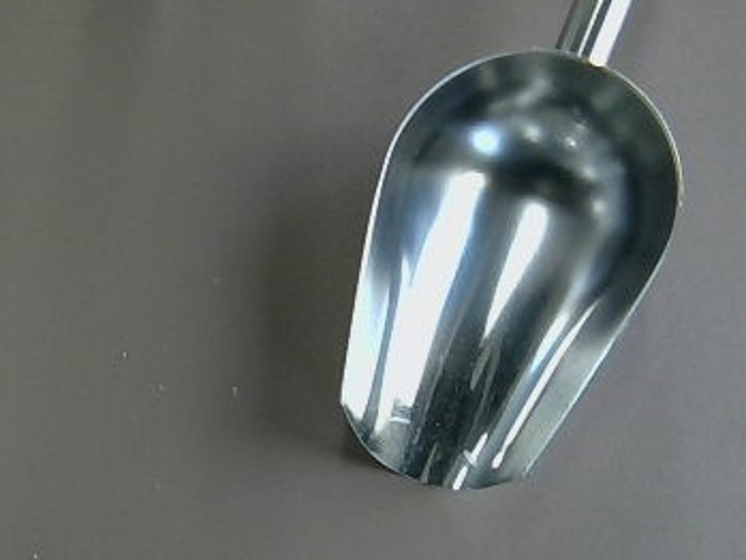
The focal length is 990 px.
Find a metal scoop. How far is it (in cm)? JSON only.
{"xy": [529, 180], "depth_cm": 34.3}
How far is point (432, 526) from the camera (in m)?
0.348
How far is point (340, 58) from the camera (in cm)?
38.1
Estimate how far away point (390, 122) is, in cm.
37.5
